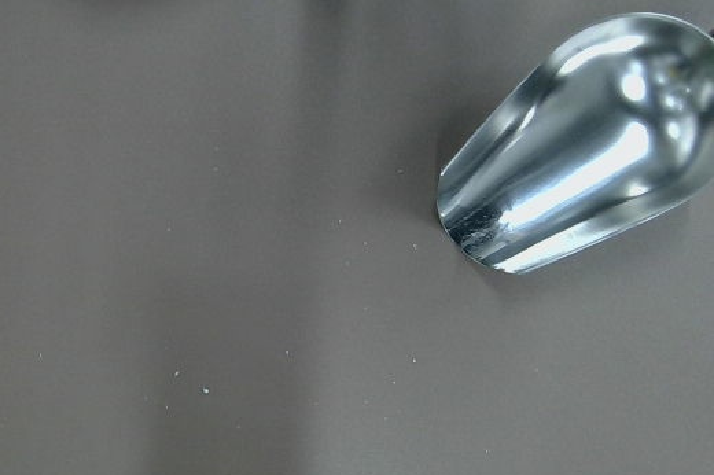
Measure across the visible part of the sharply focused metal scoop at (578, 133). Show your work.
Physical span ≈ 9.4 cm
Edge pixels: (544, 60), (623, 229)
Span in the image = √((623 − 544)² + (229 − 60)²) = 187 px
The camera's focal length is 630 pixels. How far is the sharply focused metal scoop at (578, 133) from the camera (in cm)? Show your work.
Depth = focal length × physical span ÷ span in the image = 630 × 9.4 ÷ 187 = 31.7 cm
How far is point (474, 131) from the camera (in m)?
0.354
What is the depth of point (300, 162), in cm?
36.4
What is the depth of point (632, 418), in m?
0.339
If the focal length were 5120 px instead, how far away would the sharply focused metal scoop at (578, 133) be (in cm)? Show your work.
Depth = focal length × physical span ÷ span in the image = 5120 × 9.4 ÷ 187 = 257.4 cm
